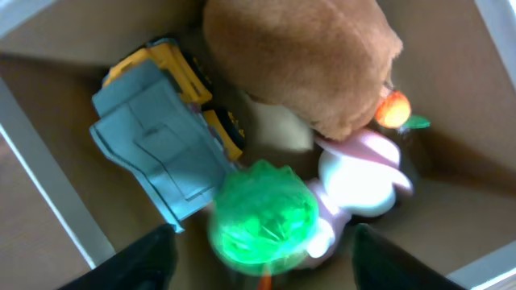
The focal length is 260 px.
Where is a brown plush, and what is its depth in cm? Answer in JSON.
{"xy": [306, 57], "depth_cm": 12.1}
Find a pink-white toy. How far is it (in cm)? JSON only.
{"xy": [363, 177], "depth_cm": 15.4}
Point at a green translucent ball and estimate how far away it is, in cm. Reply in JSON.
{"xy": [262, 213], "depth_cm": 11.5}
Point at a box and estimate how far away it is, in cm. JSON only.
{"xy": [39, 177], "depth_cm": 10.4}
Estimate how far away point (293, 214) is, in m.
0.117
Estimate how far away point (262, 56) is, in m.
0.126
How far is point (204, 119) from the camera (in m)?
0.137
